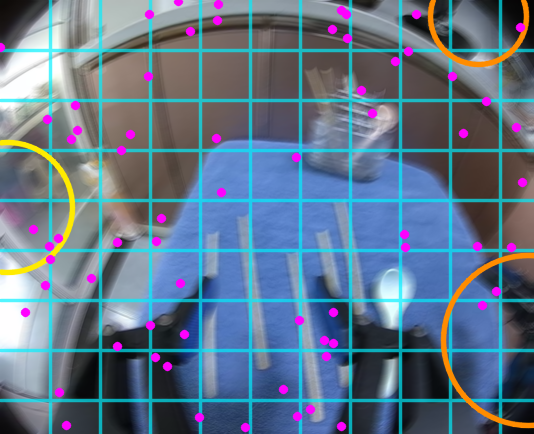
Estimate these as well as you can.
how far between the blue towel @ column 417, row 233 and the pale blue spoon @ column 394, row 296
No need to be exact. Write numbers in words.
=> Fifteen centimetres.
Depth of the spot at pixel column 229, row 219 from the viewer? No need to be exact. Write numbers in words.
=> Twenty-eight centimetres.
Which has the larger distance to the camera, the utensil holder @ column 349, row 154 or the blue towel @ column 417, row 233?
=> The utensil holder.
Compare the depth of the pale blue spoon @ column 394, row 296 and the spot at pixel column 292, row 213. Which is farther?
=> The spot at pixel column 292, row 213.
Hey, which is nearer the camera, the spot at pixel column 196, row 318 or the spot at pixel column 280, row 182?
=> The spot at pixel column 196, row 318.
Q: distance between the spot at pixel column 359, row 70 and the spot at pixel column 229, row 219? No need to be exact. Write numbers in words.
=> Thirty-eight centimetres.
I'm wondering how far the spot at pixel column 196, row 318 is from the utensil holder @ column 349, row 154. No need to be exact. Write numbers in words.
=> Thirty-four centimetres.
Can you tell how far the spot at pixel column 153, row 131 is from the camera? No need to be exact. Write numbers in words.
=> Forty-four centimetres.
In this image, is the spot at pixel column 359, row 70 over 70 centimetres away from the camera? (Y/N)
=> N.
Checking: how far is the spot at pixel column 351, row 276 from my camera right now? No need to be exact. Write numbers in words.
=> Twenty-two centimetres.
